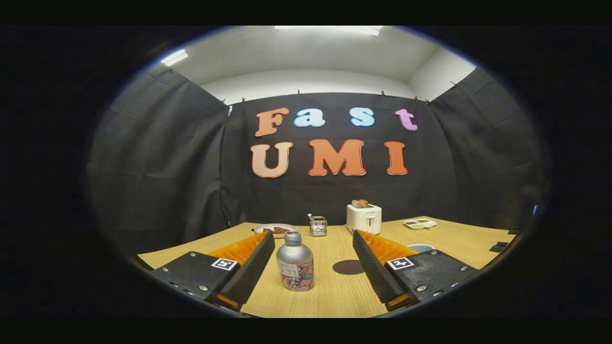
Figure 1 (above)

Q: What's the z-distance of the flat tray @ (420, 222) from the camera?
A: Close to 0.634 m.
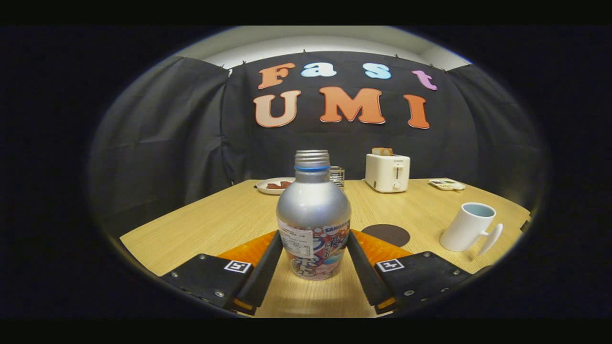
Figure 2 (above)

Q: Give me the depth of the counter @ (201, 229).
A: The camera is 0.280 m from the counter @ (201, 229).
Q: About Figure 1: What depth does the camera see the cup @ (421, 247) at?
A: I'd say 0.255 m.
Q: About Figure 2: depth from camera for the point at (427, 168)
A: 0.731 m.
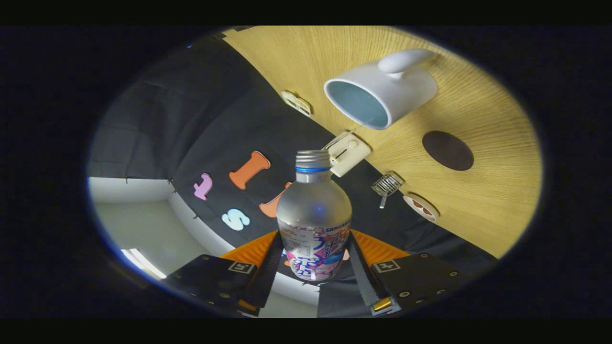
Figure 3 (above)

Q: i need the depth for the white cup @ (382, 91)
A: About 0.076 m from the camera.
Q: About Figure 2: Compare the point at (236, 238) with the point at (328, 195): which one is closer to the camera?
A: Pretty sure it's the point at (328, 195).
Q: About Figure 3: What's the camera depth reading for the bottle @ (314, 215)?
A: Close to 0.103 m.
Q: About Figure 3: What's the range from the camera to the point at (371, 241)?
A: Maybe 0.111 m.
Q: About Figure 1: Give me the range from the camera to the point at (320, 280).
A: Close to 0.295 m.
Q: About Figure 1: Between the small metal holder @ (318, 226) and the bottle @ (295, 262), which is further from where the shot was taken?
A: the small metal holder
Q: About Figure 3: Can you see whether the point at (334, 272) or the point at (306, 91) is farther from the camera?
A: It's the point at (306, 91).
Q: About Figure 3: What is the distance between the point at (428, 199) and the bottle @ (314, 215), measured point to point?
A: The distance is about 0.486 m.
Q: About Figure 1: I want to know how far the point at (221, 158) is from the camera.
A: 1.089 m from the camera.
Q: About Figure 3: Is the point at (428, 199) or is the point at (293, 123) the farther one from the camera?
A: That would be the point at (293, 123).
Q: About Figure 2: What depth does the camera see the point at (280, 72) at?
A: Somewhere near 0.802 m.
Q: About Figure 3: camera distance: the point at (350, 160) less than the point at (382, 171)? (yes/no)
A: yes
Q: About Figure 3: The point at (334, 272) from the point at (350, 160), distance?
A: 0.422 m
